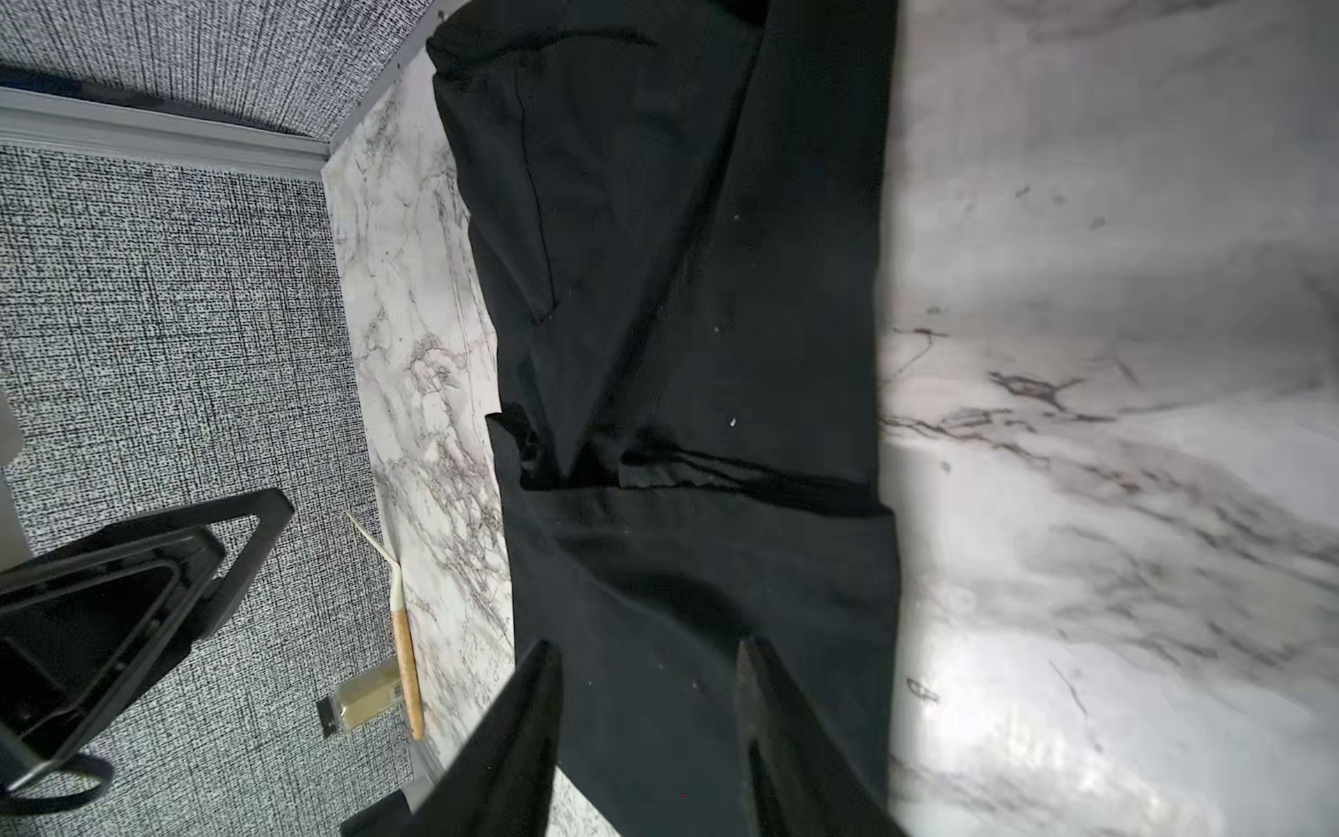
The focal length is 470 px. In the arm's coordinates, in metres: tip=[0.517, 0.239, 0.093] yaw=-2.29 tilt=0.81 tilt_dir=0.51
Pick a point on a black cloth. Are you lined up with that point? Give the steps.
Black cloth: at (667, 134)
Where the gripper would land, going straight down: (822, 544)
Offset right in the image ≈ -0.058 m
Offset up in the image ≈ 0.118 m
Image right, in the arm's axes = (cos(yaw), sin(yaw)) = (cos(-2.29), sin(-2.29)) = (-0.659, -0.752)
Image up, in the arm's axes = (-sin(yaw), cos(yaw)) = (0.752, -0.659)
Move = offset right × image right + offset up × image up = -0.058 × (-0.659, -0.752) + 0.118 × (0.752, -0.659) = (0.127, -0.034) m
New position = tip + move = (0.517, 0.239) + (0.127, -0.034) = (0.644, 0.205) m
Length of the move = √(0.127² + (-0.034)²) = 0.131 m
Lined up (within 0.02 m)? 0.131 ≥ 0.02, so no
